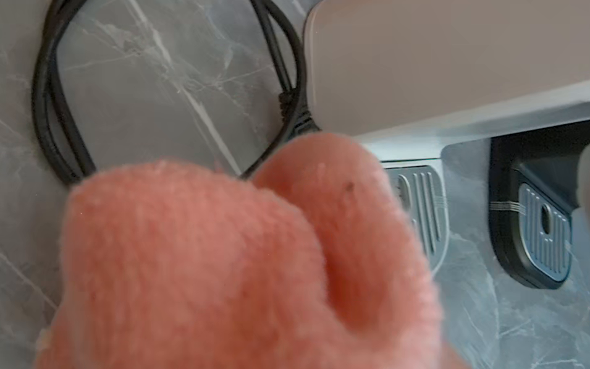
1. Estimate depth: the surface at (580, 227).
approx. 577 millimeters
2. What distance separates the surface at (86, 13) from the camera?
approx. 200 millimeters
3. Roughly how much farther back than the surface at (211, 6) is the surface at (491, 262)?
approx. 185 millimeters
4. The surface at (274, 358) or the surface at (509, 17), farther from camera?
the surface at (509, 17)
5. how far away is the surface at (125, 147) from the camera in this shot
approx. 213 millimeters
